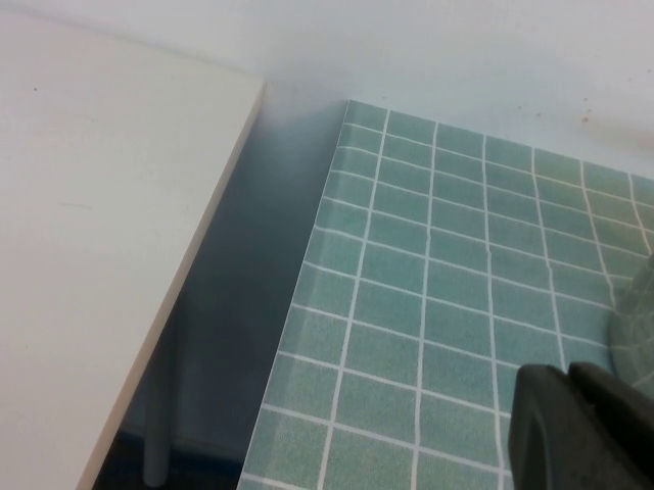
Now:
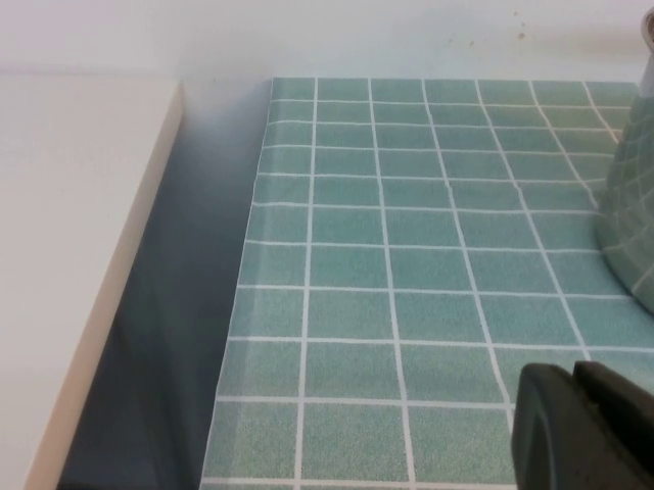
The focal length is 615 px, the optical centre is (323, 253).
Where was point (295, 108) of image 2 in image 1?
[365, 137]
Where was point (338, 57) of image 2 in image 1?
[414, 97]
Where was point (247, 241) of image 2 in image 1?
[305, 262]
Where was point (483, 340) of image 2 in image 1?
[492, 406]
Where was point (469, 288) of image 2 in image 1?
[489, 354]
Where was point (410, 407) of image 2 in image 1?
[420, 453]
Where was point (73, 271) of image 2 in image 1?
[152, 254]
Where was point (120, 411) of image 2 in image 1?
hidden
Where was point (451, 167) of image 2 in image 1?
[494, 232]
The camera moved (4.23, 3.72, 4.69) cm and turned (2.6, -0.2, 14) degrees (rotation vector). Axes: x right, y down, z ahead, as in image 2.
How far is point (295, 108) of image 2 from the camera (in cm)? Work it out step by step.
Same point in image 1: (365, 137)
Lens distortion: small
Without the rotation = (365, 137) rotated by (-2.6, 0.2, -14) degrees = (341, 158)
Disparity in y = 158 - 108 = 50 px
Pixels from centre = 158 - 253 = -95 px
Depth = (focal length * move down - pixels from centre * move ahead) / disparity = (615 * 3.72 - (-95) * 4.69) / 50 = (2287.8 - (-445.55)) / 50 = 2733.35 / 50 = 54.7 cm
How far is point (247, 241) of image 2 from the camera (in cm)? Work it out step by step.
Same point in image 1: (305, 262)
Lens distortion: small
Without the rotation = (305, 262) rotated by (-2.6, 0.2, -14) degrees = (313, 294)
Disparity in x = 313 - 247 = 66 px
Pixels from centre = 313 - 323 = -10 px
Depth = (focal length * move right - pixels from centre * move ahead) / disparity = (615 * 4.23 - (-10) * 4.69) / 66 = (2601.45 - (-46.9)) / 66 = 2648.35 / 66 = 40.1 cm
